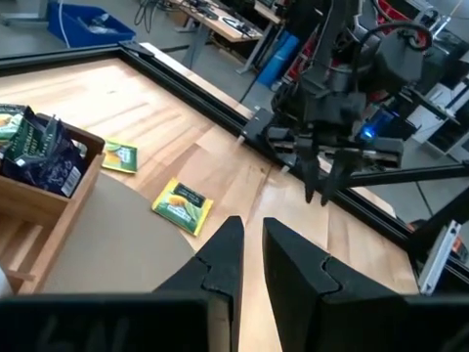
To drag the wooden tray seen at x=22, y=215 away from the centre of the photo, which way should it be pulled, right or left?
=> left
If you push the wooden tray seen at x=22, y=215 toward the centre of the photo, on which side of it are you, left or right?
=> left
